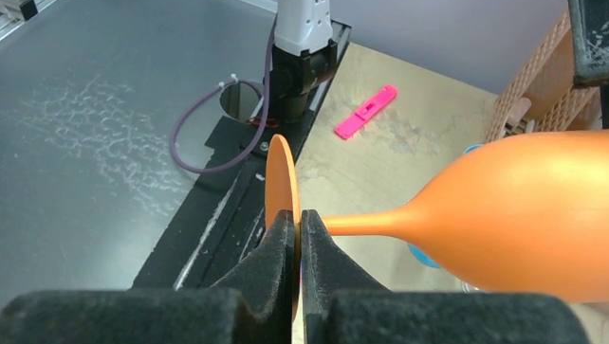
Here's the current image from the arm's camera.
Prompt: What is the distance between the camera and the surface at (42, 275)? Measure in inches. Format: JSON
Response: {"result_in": 17.7}

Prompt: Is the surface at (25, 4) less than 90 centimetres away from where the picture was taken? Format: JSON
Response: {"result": true}

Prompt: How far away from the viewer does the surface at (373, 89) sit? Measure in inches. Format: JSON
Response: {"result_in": 29.7}

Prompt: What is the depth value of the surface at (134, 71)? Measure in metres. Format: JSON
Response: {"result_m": 0.659}

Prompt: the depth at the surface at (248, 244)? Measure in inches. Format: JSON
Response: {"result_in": 20.6}

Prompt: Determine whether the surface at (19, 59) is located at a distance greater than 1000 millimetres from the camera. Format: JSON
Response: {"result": false}

